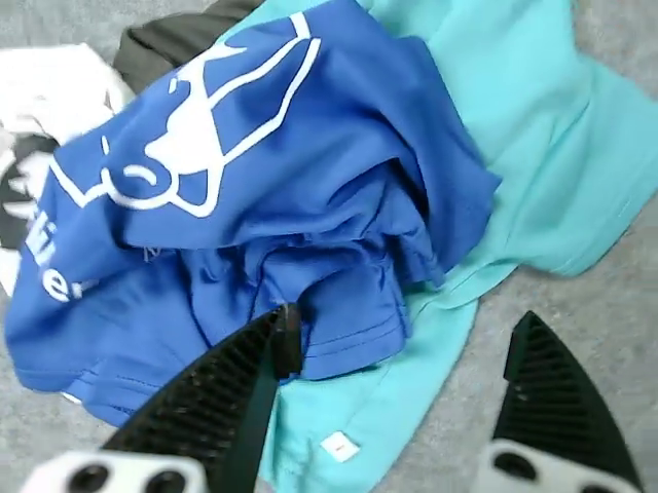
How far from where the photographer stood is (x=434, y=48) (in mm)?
263

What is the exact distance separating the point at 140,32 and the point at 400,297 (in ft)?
0.712

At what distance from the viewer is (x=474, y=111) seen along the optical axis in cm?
26.4

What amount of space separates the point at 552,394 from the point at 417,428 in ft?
0.612

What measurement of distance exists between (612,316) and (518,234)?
0.068 meters

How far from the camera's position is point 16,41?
292 mm

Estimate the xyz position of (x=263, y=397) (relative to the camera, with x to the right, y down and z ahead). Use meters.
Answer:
(-0.012, 0.035, 0.105)

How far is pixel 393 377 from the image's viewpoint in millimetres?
267

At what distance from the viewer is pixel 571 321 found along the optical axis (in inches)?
10.17

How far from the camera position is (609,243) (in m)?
0.259

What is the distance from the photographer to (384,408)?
26.7cm

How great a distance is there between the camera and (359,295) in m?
0.240

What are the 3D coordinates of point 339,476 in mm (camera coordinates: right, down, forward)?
(13, 135, 269)

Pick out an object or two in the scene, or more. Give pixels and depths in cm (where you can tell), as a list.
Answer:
- turquoise shirt (535,135): 26.2 cm
- dark shirt (155,46): 27.9 cm
- blue shirt (268,185)
- white shirt (41,114): 27.7 cm

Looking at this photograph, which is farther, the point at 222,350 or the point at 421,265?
the point at 421,265

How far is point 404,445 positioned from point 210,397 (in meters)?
0.206

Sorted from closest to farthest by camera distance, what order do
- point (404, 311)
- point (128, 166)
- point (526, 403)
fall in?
1. point (526, 403)
2. point (128, 166)
3. point (404, 311)

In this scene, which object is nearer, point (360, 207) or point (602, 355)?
point (360, 207)
